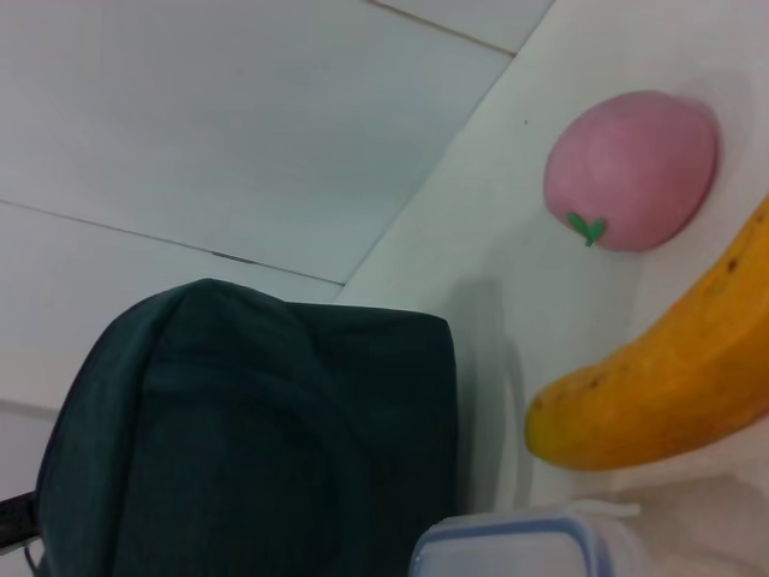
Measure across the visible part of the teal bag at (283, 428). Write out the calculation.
Real size ~ 19.3 cm
Edges: (55, 428), (455, 428)
Size in pixels = 455 - 55 = 400 px
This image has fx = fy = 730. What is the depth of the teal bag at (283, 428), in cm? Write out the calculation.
Depth = focal length * real size / size in pixels = 730 * 19.3 / 400 = 35.2 cm
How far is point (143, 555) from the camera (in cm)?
29.5
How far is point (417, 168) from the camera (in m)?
0.635
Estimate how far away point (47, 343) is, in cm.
103.2
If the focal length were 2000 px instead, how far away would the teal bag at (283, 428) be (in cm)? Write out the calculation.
Depth = focal length * real size / size in pixels = 2000 * 19.3 / 400 = 96.5 cm
